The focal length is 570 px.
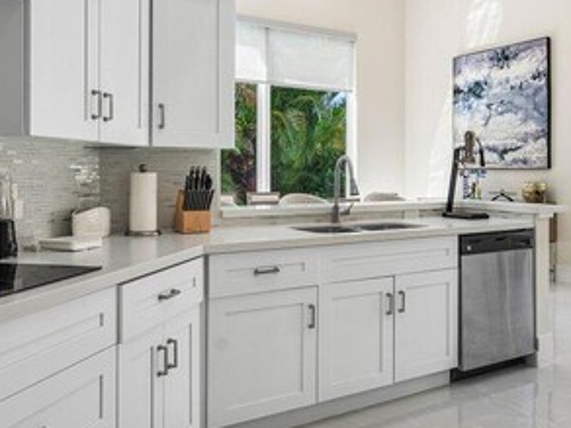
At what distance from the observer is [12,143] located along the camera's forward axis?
7.92 feet

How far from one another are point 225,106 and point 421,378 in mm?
1729

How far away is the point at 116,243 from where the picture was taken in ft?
8.45

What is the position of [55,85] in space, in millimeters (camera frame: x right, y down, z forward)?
(-770, -453, 2074)

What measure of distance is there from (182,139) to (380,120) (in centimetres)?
527

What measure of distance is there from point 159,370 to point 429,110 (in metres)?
6.09

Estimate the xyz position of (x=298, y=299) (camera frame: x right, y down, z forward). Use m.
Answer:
(0.07, 0.36, 2.54)

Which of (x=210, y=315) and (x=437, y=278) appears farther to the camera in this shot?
(x=437, y=278)

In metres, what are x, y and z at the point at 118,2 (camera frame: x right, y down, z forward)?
(-0.67, -0.87, 2.39)

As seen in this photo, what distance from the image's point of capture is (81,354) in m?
1.72

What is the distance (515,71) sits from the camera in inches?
235

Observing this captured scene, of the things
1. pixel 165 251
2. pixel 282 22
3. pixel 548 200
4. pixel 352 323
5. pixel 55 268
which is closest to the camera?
pixel 55 268

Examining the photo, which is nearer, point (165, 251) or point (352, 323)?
point (165, 251)

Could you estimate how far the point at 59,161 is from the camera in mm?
2675

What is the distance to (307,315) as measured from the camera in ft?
8.43

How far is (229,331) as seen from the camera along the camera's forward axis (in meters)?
2.43

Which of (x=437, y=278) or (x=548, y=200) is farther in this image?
(x=548, y=200)

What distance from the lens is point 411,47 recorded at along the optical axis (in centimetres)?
761

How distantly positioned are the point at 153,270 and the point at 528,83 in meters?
5.13

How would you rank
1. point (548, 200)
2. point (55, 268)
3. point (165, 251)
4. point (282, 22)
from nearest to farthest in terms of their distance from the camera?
point (55, 268)
point (165, 251)
point (548, 200)
point (282, 22)

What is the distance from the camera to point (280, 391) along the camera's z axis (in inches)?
100

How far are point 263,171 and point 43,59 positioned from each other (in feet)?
17.0

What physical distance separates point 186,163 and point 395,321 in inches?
53.3
